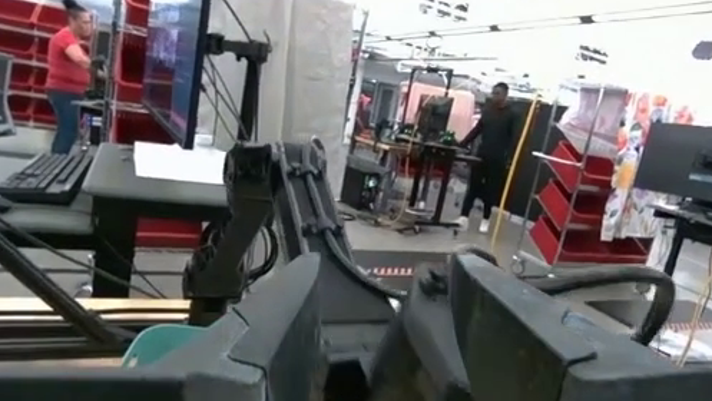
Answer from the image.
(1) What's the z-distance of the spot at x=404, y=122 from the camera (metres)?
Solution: Roughly 5.47 metres from the viewpoint.
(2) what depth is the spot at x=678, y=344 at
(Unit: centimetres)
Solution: The spot at x=678, y=344 sits about 295 centimetres away.
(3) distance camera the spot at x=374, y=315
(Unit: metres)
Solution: The depth is 0.29 metres.
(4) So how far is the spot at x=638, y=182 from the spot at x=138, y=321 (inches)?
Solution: Around 126 inches, point to point.
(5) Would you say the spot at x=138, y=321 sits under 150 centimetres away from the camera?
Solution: yes
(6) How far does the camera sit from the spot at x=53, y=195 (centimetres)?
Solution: Roughly 98 centimetres from the viewpoint.
